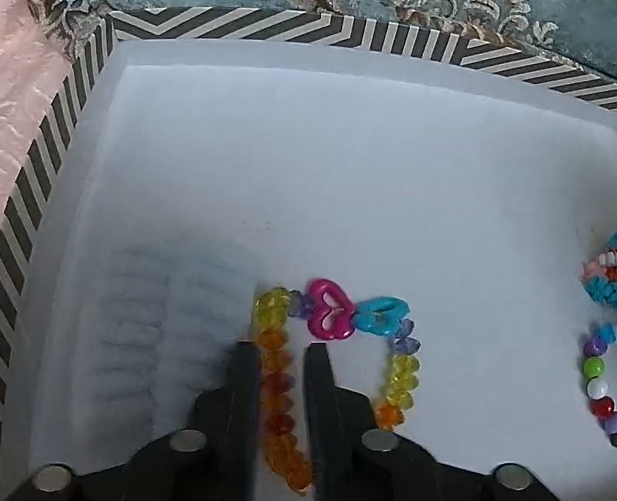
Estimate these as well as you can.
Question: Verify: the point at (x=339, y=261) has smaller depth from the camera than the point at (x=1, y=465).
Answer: no

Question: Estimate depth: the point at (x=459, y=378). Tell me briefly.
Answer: The point at (x=459, y=378) is at a depth of 15.0 cm.

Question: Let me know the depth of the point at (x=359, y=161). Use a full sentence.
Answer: The range from the camera to the point at (x=359, y=161) is 19.1 cm.

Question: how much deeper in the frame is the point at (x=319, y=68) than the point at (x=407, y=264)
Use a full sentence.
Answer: How much farther the point at (x=319, y=68) is than the point at (x=407, y=264) from the camera: 4.2 cm.

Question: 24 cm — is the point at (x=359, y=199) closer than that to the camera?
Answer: yes

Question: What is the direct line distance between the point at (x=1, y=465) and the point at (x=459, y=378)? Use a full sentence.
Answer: The actual distance between the point at (x=1, y=465) and the point at (x=459, y=378) is close to 16.0 cm.

